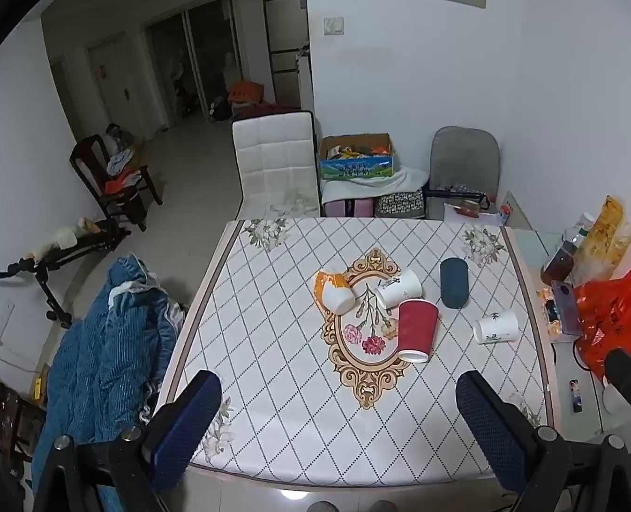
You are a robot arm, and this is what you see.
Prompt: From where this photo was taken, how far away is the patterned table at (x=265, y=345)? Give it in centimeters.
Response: approximately 60.2 cm

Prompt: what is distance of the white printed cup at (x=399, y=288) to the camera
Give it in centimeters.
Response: approximately 60.0 cm

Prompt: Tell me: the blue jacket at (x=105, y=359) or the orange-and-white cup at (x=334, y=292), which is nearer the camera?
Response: the orange-and-white cup

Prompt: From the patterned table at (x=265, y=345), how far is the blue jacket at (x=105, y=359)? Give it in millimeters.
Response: approximately 777 mm

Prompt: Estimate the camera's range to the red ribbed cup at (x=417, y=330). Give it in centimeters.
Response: approximately 51.7 cm

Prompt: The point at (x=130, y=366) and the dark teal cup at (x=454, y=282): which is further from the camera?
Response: the point at (x=130, y=366)

